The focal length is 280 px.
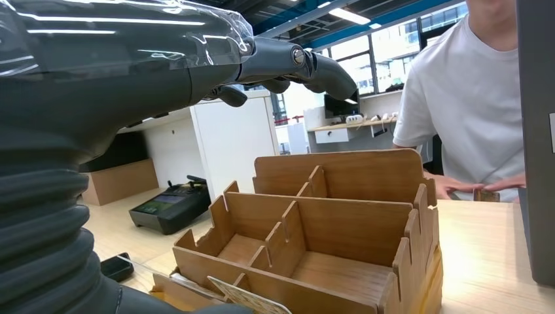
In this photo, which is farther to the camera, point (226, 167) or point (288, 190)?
point (226, 167)

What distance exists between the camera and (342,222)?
0.728 ft

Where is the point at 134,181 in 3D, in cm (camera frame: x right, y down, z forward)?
(-53.8, 9.9, 105.6)

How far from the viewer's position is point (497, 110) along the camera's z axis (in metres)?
0.61

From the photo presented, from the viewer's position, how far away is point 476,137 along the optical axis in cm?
64.5

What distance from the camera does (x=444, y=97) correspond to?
0.65 metres

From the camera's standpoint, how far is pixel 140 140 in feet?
3.61

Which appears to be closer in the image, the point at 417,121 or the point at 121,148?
the point at 417,121

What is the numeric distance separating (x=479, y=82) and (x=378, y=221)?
0.58 m

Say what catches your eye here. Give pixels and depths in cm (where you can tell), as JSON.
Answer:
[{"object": "patterned card", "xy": [249, 301]}, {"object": "organizer", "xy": [341, 229], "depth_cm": 22.4}]

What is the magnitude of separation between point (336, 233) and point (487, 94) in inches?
23.26

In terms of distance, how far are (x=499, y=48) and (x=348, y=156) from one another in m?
0.55

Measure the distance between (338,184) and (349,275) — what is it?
8.7cm

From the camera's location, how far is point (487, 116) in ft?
2.04

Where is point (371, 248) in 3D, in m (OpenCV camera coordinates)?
(0.071, 0.071, 0.213)

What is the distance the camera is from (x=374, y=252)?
0.696 feet

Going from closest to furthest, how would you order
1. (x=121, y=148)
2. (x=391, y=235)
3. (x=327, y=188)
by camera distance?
(x=391, y=235)
(x=327, y=188)
(x=121, y=148)

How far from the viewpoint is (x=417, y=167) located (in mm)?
221
